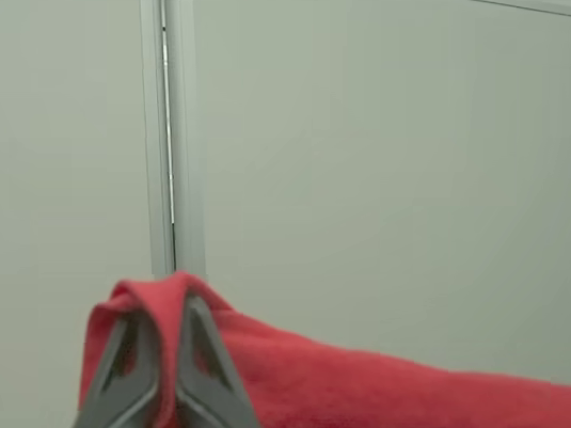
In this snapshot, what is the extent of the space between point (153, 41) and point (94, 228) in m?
0.254

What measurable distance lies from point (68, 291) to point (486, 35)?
0.791 metres

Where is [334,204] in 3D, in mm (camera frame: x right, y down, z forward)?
(65, -11, 770)

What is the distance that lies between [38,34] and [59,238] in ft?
0.819

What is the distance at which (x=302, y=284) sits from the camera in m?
0.725

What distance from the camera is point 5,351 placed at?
53.6 cm

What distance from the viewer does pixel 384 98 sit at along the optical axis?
2.763ft

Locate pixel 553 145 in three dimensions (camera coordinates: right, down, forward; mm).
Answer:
(446, -111, 1009)

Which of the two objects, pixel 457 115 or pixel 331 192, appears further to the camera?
pixel 457 115

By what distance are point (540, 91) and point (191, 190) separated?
2.190 feet

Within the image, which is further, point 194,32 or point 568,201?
point 568,201

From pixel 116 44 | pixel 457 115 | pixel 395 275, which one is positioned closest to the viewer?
pixel 116 44

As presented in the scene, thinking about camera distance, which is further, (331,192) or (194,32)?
(331,192)

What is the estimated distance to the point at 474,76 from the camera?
94.2 cm

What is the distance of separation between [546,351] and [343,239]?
42.1 centimetres

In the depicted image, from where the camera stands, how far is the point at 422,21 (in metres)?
0.906

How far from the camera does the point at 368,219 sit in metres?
0.795

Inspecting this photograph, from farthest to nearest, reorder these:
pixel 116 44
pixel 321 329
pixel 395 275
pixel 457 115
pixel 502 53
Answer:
pixel 502 53 → pixel 457 115 → pixel 395 275 → pixel 321 329 → pixel 116 44

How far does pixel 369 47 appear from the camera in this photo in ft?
2.772

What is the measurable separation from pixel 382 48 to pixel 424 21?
3.98 inches

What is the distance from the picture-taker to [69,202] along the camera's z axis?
0.602 m

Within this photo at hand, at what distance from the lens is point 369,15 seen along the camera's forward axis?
85.6cm

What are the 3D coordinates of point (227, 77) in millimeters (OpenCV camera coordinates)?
(-78, -180, 719)
